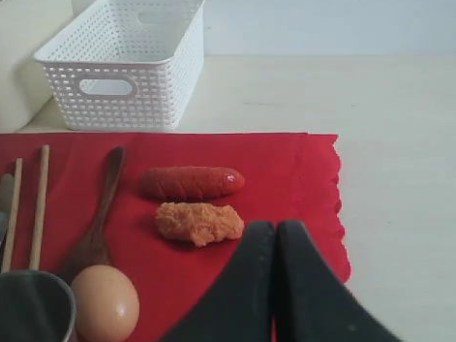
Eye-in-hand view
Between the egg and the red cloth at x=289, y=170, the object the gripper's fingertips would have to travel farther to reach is the red cloth.
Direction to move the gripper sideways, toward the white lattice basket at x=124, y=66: left.
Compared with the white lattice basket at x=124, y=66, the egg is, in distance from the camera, closer.
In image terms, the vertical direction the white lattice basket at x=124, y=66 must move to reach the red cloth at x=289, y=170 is down.
